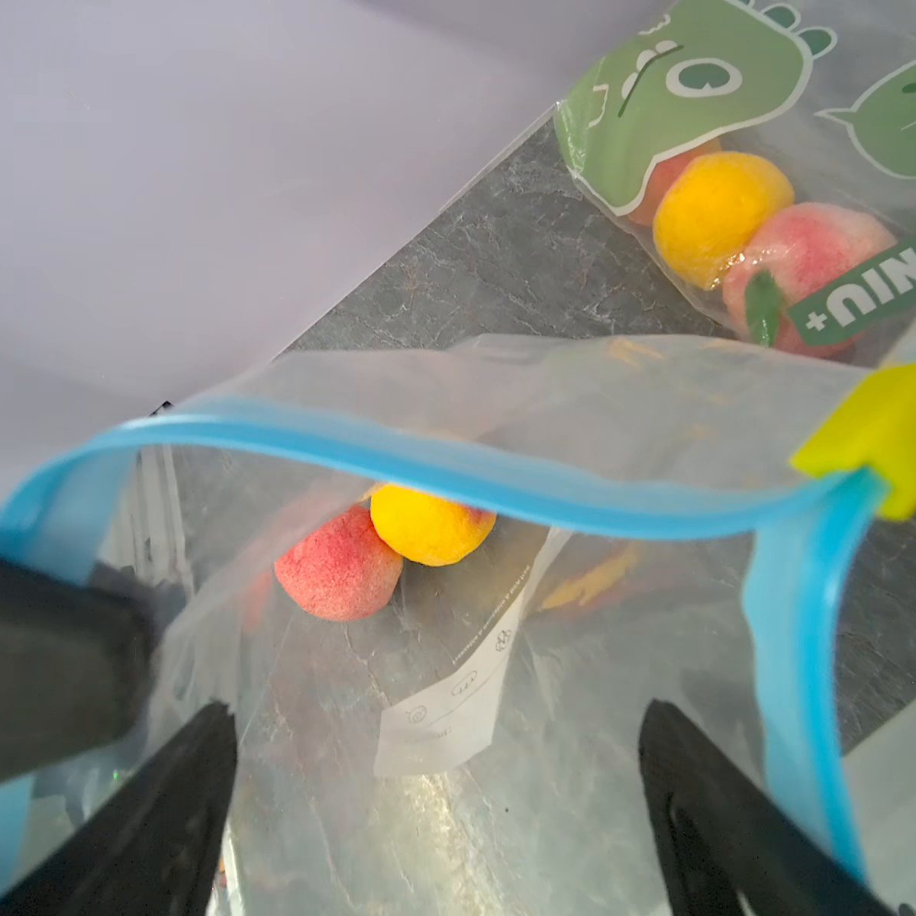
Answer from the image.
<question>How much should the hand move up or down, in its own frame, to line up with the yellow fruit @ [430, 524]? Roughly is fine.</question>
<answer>Down: 7 centimeters</answer>
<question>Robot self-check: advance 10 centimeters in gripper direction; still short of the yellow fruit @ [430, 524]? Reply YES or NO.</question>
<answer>YES</answer>
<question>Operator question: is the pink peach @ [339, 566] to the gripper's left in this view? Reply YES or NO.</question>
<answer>YES</answer>
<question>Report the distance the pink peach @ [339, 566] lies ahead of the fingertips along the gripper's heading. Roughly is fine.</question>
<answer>About 17 centimeters</answer>
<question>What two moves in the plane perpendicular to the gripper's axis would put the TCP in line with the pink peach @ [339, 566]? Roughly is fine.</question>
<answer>Left: 6 centimeters / down: 10 centimeters</answer>
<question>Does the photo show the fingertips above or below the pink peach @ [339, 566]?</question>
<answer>Below</answer>
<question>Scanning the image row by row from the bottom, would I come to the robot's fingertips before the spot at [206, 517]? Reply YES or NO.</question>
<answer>YES</answer>
